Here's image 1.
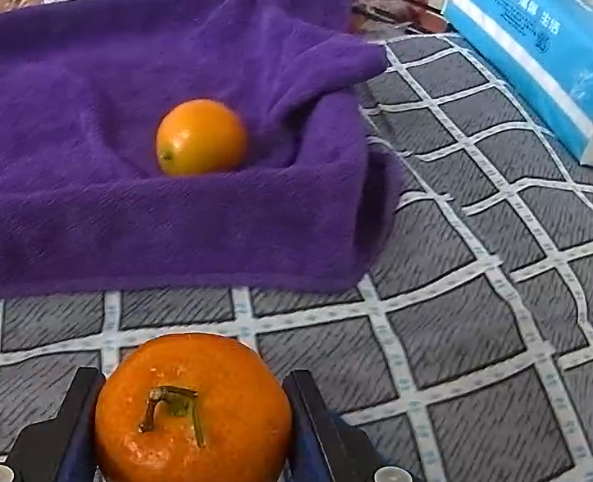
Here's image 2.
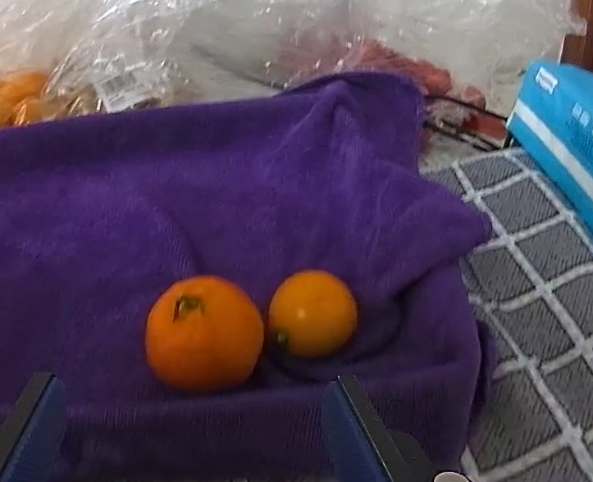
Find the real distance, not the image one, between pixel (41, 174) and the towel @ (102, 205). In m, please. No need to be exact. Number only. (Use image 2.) 0.06
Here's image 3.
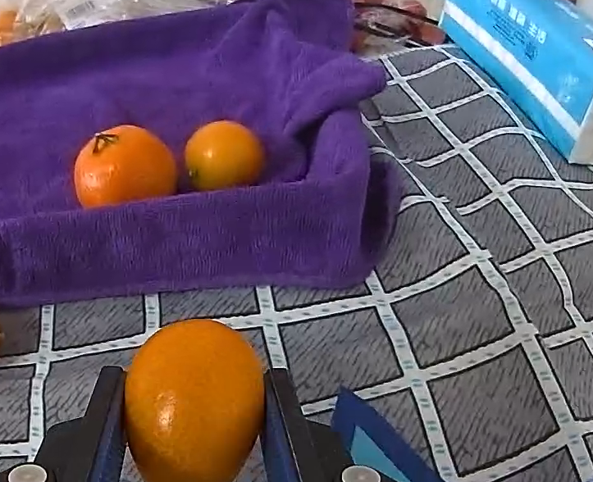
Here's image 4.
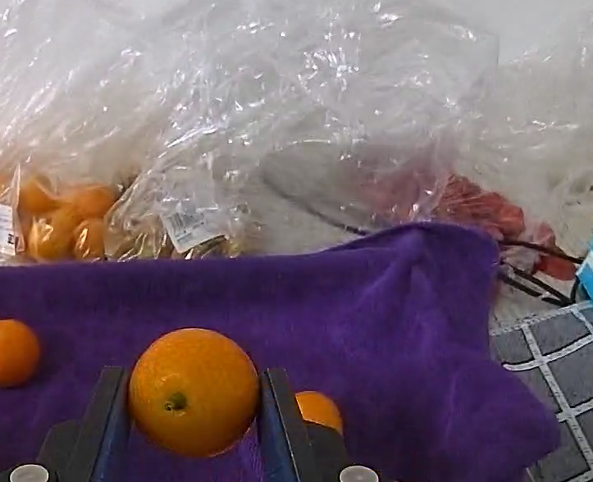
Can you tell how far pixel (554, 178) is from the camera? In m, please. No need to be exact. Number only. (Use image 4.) 0.38
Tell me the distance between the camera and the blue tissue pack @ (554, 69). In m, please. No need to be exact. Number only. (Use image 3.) 0.24
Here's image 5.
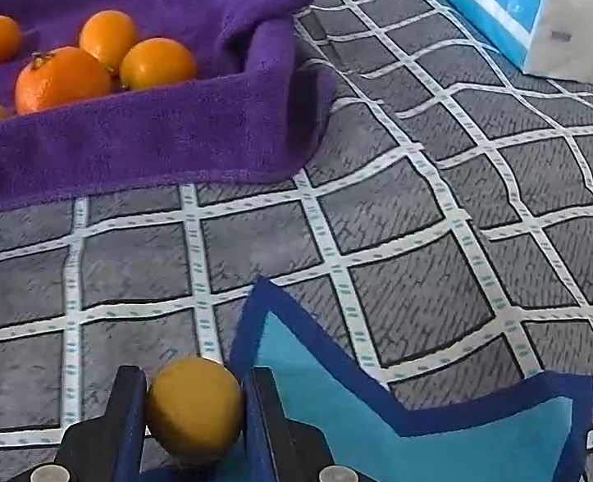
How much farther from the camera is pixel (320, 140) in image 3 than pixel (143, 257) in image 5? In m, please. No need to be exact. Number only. 0.05
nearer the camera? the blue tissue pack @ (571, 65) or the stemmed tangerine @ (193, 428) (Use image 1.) stemmed tangerine
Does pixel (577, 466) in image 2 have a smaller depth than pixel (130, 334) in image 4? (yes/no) Yes
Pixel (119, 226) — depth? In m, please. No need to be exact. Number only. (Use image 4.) 0.31
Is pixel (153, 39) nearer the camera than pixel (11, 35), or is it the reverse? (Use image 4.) pixel (11, 35)
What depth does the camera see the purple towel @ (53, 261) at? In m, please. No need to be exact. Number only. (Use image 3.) 0.17
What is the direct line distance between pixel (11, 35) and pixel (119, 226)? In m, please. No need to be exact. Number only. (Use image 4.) 0.16
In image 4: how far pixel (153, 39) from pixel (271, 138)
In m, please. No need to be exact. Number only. 0.13
